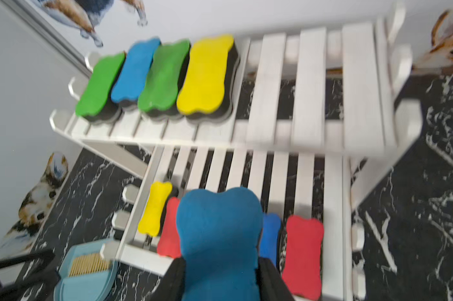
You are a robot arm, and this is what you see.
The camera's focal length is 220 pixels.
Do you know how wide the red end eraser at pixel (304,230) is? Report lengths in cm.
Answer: 3.4 cm
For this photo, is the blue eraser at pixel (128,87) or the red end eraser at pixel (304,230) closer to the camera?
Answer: The blue eraser
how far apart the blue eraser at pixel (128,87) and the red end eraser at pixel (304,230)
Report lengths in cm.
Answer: 22.0 cm
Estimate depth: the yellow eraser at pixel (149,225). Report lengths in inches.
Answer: 11.6 in
